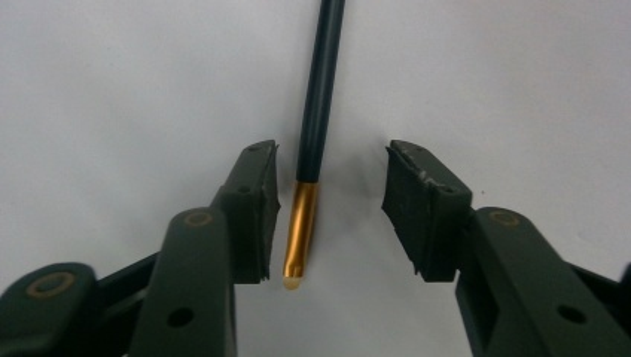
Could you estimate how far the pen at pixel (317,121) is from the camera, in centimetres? Approximately 10.4 cm
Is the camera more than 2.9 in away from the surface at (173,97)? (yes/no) Yes
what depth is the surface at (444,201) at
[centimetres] Approximately 7.3 cm
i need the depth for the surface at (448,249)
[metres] Approximately 0.077 m
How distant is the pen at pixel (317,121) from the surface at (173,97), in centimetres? Approximately 4.9 cm
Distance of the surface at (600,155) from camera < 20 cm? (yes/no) Yes
